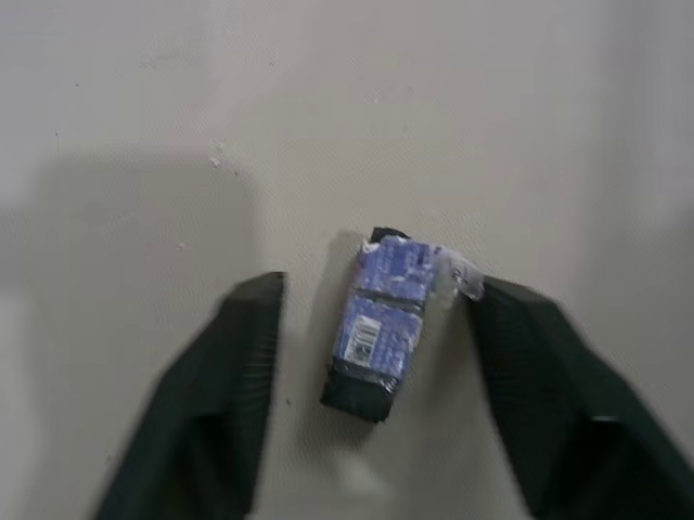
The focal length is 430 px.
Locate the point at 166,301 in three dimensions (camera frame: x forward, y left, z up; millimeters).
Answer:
(103, 43, -10)

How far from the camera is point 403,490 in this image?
0.311 ft

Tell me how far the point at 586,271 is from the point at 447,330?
1.38 inches

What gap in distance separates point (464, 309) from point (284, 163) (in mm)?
57

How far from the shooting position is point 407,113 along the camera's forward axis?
0.11 m

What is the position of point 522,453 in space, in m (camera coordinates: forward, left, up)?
(0.078, -0.033, -0.036)

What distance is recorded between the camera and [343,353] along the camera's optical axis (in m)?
0.09

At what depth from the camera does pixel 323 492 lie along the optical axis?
9.6 centimetres

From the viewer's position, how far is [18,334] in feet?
0.34

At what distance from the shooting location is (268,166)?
0.11 meters

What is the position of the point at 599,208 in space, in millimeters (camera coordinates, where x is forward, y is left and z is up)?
(102, -61, 13)

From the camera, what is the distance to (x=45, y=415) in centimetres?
9.8

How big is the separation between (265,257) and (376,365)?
3.9 cm

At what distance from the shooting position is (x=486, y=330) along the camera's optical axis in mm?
97

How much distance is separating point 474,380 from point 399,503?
0.105 ft

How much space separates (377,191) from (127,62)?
7.5 cm

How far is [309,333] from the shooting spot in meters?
0.10
